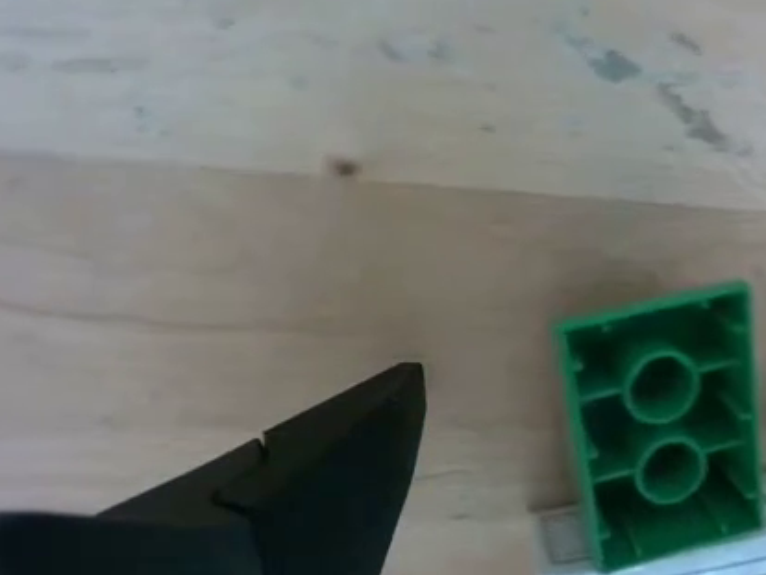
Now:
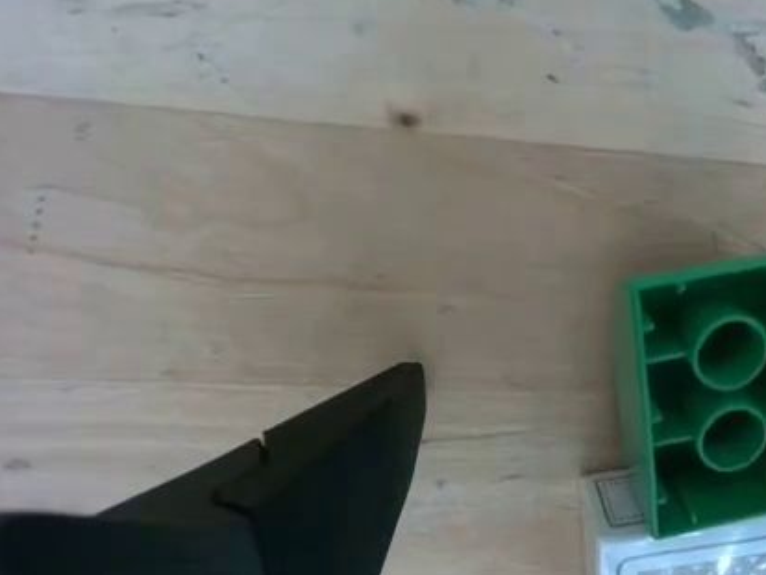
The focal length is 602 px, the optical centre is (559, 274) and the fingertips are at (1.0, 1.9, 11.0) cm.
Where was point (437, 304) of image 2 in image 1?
[381, 347]
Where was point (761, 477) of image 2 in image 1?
[702, 508]
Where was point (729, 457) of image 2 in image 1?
[668, 489]
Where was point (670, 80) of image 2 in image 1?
[601, 128]
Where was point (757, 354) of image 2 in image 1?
[688, 387]
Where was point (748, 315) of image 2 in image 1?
[676, 350]
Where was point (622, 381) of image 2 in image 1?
[561, 419]
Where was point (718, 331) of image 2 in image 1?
[648, 367]
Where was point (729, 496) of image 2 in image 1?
[672, 528]
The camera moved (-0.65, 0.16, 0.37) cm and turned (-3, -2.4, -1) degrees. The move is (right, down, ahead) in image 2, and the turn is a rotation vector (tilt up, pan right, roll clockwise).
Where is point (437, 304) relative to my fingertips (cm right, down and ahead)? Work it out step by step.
In image 1: (381, 347)
Lens distortion: small
With the camera's turn undone = (381, 347) rotated by (3, 2.4, 1) degrees = (408, 312)
Disparity in x = 408 - 437 = -29 px
Pixels from centre = 408 - 559 = -151 px
Depth = (focal length * move right - pixels from centre * move ahead) / disparity = (602 * (-0.65) - (-151) * 0.37) / (-29) = (-391.3 - (-55.87)) / (-29) = -335.43 / (-29) = 11.6 cm
Right of the camera = (x - centre x) * depth / focal length = (437 - 559) * 11.6 / 602 = -2.4 cm
Down from the camera = (y - centre y) * depth / focal length = (304 - 274) * 11.6 / 602 = 0.6 cm
From the fingertips = (right, down, depth) - fingertips = (-2.4, 0.6, 11.6) - (1.0, 1.9, 11.0) = (-3.4, -1.3, 0.6) cm
Between the fingers? maybe
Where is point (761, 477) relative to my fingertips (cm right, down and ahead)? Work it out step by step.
In image 1: (702, 508)
Lens distortion: small
With the camera's turn undone = (702, 508) rotated by (3, 2.4, 1) degrees = (722, 477)
Disparity in x = 722 - 761 = -39 px
Pixels from centre = 722 - 559 = 163 px
Depth = (focal length * move right - pixels from centre * move ahead) / disparity = (602 * (-0.65) - 163 * 0.37) / (-39) = (-391.3 - 60.31) / (-39) = -451.61 / (-39) = 11.6 cm
Right of the camera = (x - centre x) * depth / focal length = (761 - 559) * 11.6 / 602 = 3.9 cm
Down from the camera = (y - centre y) * depth / focal length = (477 - 274) * 11.6 / 602 = 3.9 cm
From the fingertips = (right, down, depth) - fingertips = (3.9, 3.9, 11.6) - (1.0, 1.9, 11.0) = (2.9, 2.0, 0.6) cm
Between the fingers? no
